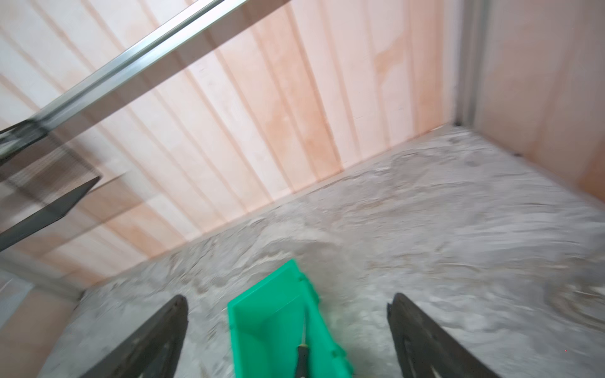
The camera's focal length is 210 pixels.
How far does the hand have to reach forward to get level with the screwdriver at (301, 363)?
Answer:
It's 9.3 centimeters.
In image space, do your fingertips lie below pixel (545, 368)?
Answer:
No.
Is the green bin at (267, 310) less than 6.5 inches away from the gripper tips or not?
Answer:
No
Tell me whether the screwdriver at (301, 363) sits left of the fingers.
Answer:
No
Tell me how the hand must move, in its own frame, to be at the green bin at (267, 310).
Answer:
Shift 3.3 centimeters left, 23.6 centimeters down and 16.0 centimeters forward.
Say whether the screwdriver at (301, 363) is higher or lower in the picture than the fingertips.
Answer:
In the picture, the screwdriver at (301, 363) appears lower than the fingertips.
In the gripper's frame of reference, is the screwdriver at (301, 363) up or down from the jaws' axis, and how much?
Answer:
Shift 24.3 centimeters down.
